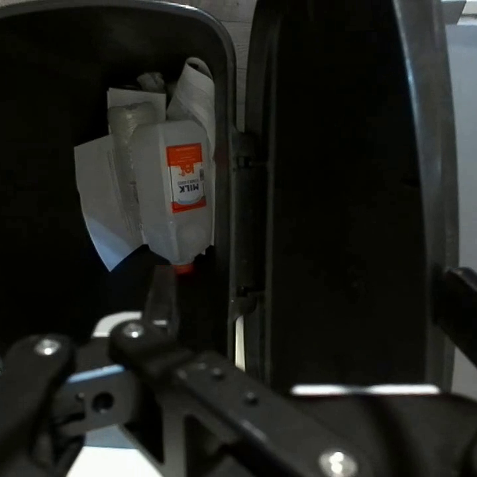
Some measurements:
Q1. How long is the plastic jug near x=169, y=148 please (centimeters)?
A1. Probably 24.9 cm.

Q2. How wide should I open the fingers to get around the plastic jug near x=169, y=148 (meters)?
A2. Just about 0.117 m.

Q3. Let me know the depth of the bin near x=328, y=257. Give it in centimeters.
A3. Approximately 34.4 cm.

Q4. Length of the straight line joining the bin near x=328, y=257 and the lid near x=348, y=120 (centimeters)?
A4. roughly 10.0 cm

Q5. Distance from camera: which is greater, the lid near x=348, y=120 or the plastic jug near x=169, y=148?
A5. The plastic jug is farther.

